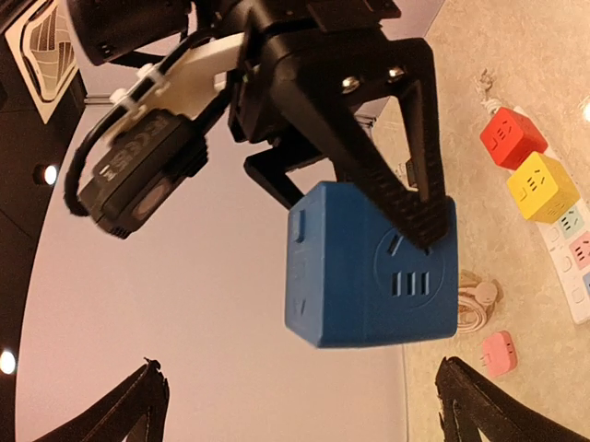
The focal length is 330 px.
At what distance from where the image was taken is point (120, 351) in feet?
2.028

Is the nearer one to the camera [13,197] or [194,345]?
[194,345]

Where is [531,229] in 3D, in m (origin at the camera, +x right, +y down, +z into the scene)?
(0.337, 0.012, 0.383)

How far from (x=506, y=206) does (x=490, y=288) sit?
13.0 cm

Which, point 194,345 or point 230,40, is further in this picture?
point 194,345

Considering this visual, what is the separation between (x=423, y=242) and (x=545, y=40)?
1.542 feet

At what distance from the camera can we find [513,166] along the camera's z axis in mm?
353

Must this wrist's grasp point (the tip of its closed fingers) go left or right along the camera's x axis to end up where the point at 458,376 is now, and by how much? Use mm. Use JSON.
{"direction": "right", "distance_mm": 46}

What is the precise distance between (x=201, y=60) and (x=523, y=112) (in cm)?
46.3

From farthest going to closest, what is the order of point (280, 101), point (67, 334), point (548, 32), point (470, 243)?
point (67, 334) → point (470, 243) → point (548, 32) → point (280, 101)

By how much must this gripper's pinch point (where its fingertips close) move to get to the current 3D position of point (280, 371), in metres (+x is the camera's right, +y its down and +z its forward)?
(-0.035, 0.284, 0.580)

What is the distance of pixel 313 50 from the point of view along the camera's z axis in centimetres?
9.4

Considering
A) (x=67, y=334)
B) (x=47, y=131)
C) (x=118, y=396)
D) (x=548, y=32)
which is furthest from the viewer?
(x=47, y=131)

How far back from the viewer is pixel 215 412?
1.992 feet

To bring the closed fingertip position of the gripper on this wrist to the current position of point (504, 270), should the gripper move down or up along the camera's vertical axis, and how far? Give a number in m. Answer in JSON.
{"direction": "down", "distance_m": 0.025}

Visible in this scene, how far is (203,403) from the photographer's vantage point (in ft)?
2.000

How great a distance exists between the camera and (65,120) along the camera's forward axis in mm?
2357

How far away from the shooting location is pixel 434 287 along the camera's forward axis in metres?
0.116

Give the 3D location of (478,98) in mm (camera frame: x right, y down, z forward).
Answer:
(329, -220, 495)

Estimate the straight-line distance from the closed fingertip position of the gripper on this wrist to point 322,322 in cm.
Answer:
2.1

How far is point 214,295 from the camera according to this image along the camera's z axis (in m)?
0.720

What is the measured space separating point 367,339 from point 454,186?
554mm

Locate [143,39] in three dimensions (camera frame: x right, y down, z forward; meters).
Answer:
(-0.082, -0.098, 0.142)

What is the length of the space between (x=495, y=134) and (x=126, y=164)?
1.362ft

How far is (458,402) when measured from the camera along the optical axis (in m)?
0.077

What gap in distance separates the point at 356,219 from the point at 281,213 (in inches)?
28.92

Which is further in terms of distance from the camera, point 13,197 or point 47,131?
point 47,131
